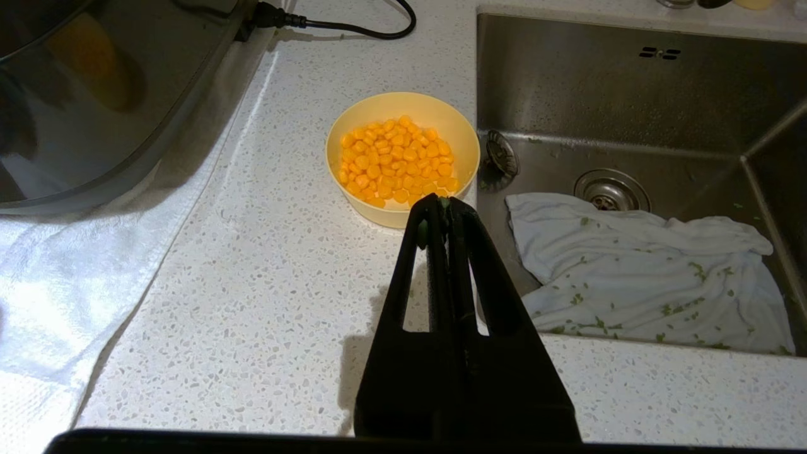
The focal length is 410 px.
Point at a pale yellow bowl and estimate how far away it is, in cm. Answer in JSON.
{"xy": [385, 106], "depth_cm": 33.4}
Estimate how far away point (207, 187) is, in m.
0.38
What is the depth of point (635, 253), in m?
0.55
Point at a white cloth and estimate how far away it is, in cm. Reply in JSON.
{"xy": [648, 278], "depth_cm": 53.8}
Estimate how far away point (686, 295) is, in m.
0.54
